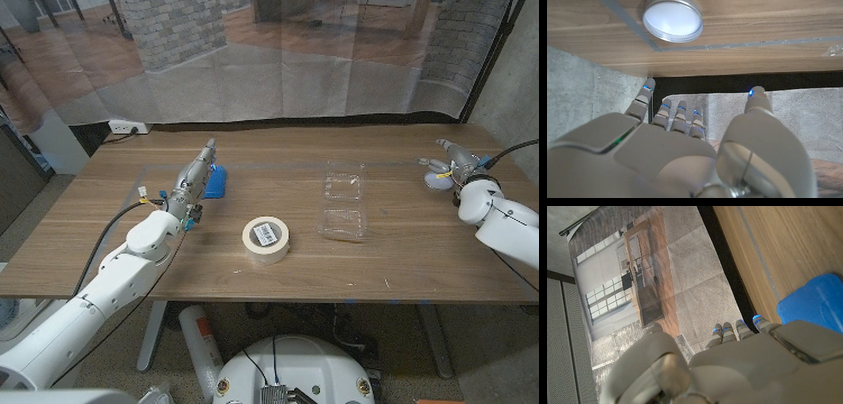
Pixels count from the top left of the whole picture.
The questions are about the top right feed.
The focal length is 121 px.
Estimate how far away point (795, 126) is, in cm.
42.6
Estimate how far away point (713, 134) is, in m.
0.464
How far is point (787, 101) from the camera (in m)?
0.431
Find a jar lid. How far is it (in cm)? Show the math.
Pixel: (672, 20)
Endpoints: (642, 21), (702, 21)
Span in pixels = 702 - 642 = 60 px
Real span ≈ 8.5 cm
Distance from the camera = focal length × real span / span in pixels = 121 × 8.5 / 60 = 17.1 cm
